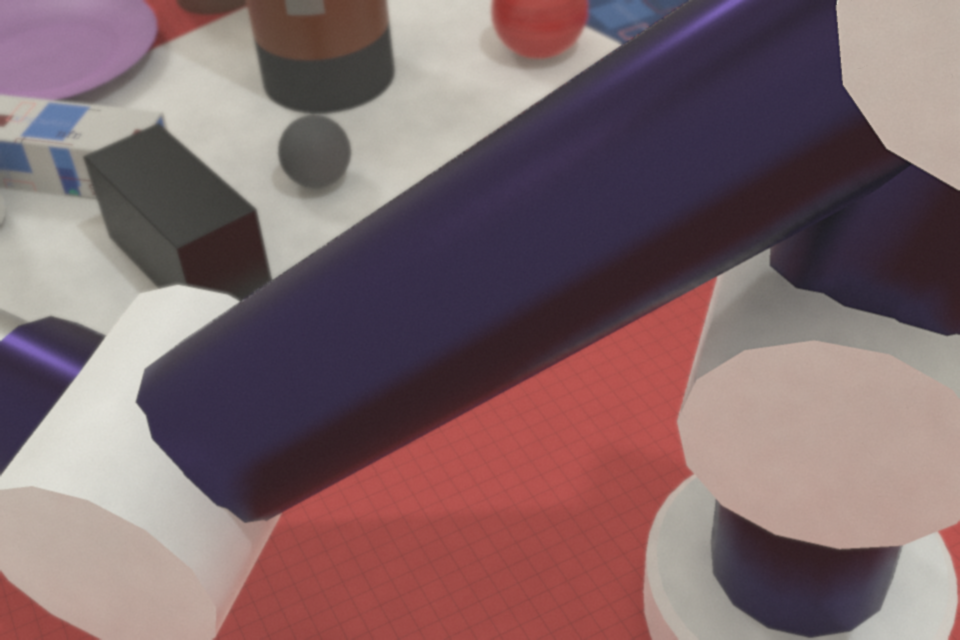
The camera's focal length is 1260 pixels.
- So how much further back is the spot at column 161, row 401 than the spot at column 818, row 139, then?
- Close to 4.3in.
- Identify the one closer to the camera: the spot at column 112, row 49 or the ball at column 314, row 151.
- The ball at column 314, row 151 is closest.
- Can you tell how far the box at column 177, row 215 is from the camera?
- Close to 25.3in.
- What is the depth value of the spot at column 901, row 57?
- Roughly 11.4in.
- distance camera the spot at column 147, row 43
- The spot at column 147, row 43 sits about 33.5in away.
